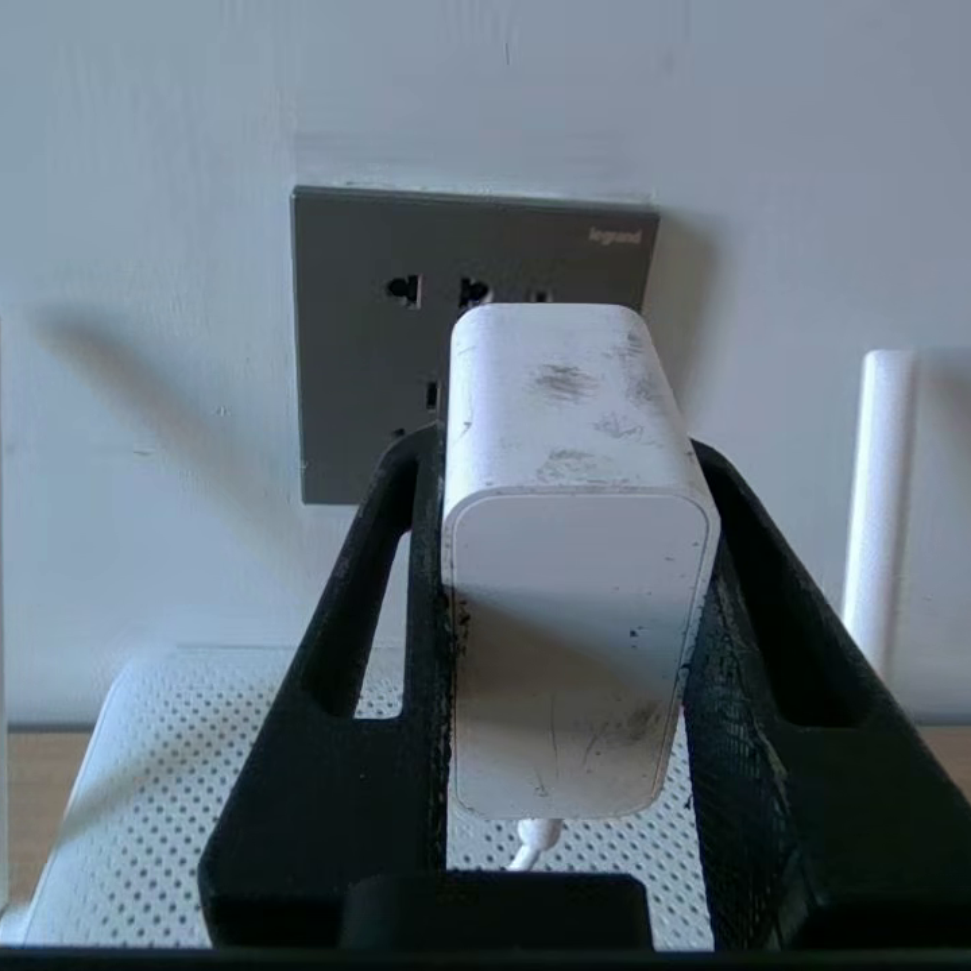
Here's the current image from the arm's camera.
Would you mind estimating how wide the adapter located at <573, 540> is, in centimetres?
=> 2.9 cm
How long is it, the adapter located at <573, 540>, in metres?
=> 0.070 m
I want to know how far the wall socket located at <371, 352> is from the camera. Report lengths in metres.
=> 0.225 m
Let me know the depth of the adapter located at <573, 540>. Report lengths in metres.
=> 0.093 m
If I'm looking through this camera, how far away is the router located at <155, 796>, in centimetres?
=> 25.2 cm
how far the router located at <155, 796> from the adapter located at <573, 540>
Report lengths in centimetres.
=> 20.6 cm
